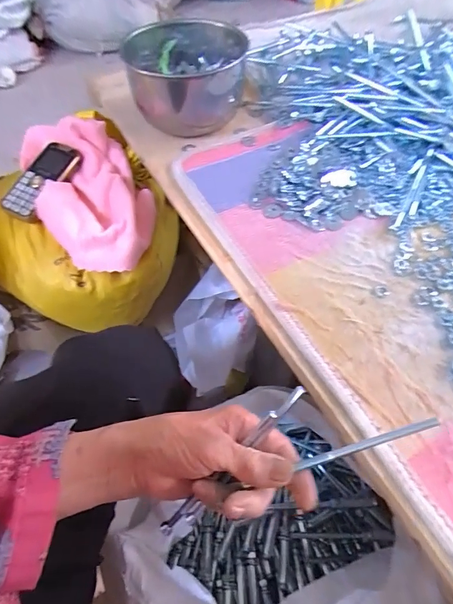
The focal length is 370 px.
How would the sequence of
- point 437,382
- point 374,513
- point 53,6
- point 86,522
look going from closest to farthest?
point 437,382
point 86,522
point 374,513
point 53,6

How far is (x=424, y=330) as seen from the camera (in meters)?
0.350

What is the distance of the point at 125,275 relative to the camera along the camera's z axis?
0.506 meters

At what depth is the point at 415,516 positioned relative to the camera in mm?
268

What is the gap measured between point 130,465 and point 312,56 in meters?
0.714

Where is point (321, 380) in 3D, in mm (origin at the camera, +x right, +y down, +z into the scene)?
(82, 68, 321)

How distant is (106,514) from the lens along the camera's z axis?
1.211 ft

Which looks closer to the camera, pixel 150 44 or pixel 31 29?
pixel 150 44

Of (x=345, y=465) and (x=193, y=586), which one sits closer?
(x=193, y=586)

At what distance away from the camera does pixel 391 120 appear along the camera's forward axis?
19.49 inches

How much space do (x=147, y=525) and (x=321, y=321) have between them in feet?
0.916

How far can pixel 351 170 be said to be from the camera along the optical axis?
1.502 feet

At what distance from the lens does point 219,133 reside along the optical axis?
0.521 meters

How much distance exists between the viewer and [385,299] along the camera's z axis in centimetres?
36.8

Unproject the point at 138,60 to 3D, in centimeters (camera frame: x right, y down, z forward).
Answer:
(-13.4, -36.7, 56.9)

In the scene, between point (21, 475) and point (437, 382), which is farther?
point (437, 382)

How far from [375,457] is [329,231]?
240mm

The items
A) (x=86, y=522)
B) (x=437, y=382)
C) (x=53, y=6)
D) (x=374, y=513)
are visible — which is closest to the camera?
(x=437, y=382)

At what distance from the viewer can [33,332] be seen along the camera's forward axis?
0.581 meters

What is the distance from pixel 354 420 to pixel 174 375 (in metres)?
0.186

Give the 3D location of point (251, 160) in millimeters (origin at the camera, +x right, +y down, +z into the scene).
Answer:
(34, -188, 499)

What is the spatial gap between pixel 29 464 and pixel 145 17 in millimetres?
1731

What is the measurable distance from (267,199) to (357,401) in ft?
0.822
